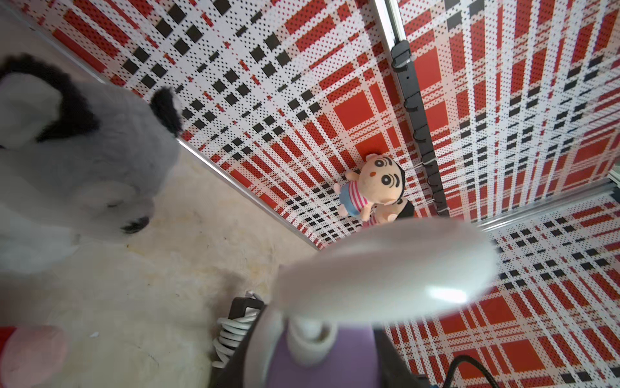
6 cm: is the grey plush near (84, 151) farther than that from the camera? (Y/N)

Y

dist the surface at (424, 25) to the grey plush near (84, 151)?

47.9 cm

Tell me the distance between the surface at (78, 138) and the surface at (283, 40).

34.3 cm

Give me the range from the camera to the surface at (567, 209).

75.3 cm

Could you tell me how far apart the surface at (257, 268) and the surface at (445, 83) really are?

56.2 cm

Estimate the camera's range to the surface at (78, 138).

13.4 cm

